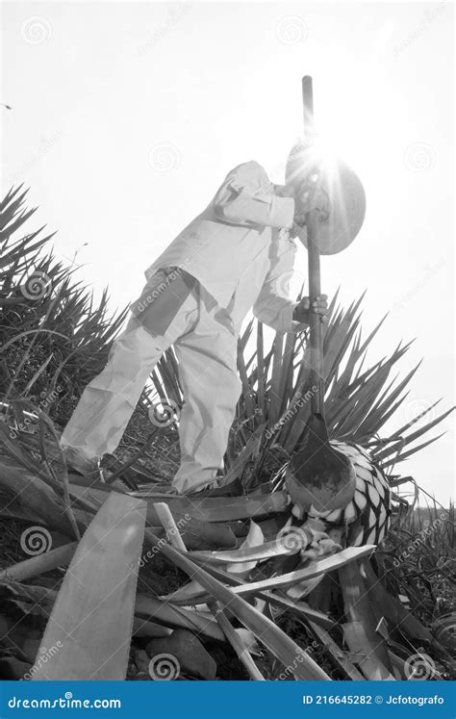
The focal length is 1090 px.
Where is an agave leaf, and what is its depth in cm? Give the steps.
Location: (248, 617)
Edge pixels: (146, 530), (327, 679)
Span in the image = √((327 - 146)² + (679 - 530)²) = 234 px
Actual span ≈ 56.3 cm
Distance from the camera = focal length × actual span / span in the image = 1090 × 56.3 / 234 = 262.3 cm
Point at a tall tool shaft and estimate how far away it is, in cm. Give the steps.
Location: (314, 269)
Edge pixels: (308, 75), (322, 416)
Span in the image = √((322 - 308)² + (416 - 75)²) = 341 px
Actual span ≈ 112.6 cm
Distance from the camera = focal length × actual span / span in the image = 1090 × 112.6 / 341 = 359.9 cm
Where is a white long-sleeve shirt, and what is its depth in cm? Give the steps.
Location: (241, 249)
Edge pixels: (230, 172), (261, 320)
Span in the image = √((261 - 230)² + (320 - 172)²) = 151 px
Actual span ≈ 56.4 cm
Distance from the camera = focal length × actual span / span in the image = 1090 × 56.4 / 151 = 407.1 cm
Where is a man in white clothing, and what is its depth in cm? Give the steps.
Location: (202, 320)
Edge pixels: (75, 465), (280, 188)
Span in the image = √((280 - 75)² + (465 - 188)²) = 345 px
Actual span ≈ 125.6 cm
Distance from the camera = focal length × actual span / span in the image = 1090 × 125.6 / 345 = 396.8 cm
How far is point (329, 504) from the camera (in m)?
3.15
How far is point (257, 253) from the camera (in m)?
4.18
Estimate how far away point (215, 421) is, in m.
3.89
